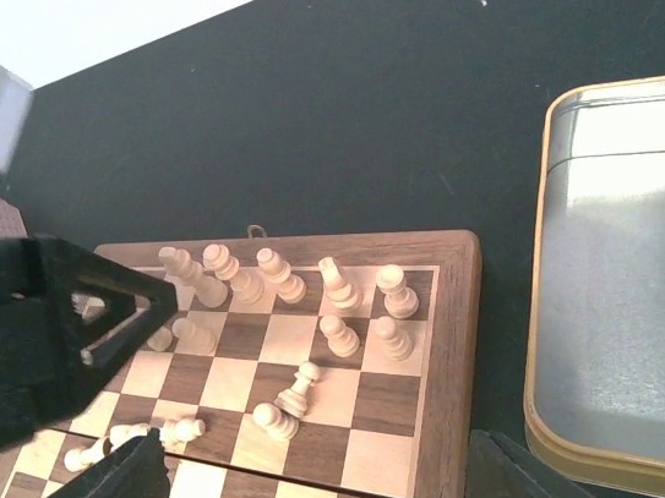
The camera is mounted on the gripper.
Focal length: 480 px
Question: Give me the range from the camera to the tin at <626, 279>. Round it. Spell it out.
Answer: Twenty-four centimetres

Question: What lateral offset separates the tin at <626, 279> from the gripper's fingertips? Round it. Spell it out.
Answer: Right sixteen centimetres

